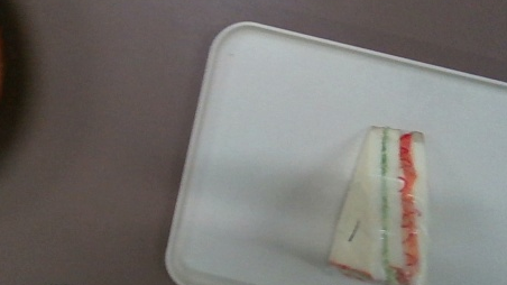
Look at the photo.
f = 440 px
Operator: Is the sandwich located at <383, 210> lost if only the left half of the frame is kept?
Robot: yes
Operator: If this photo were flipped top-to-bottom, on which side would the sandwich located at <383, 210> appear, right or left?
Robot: right
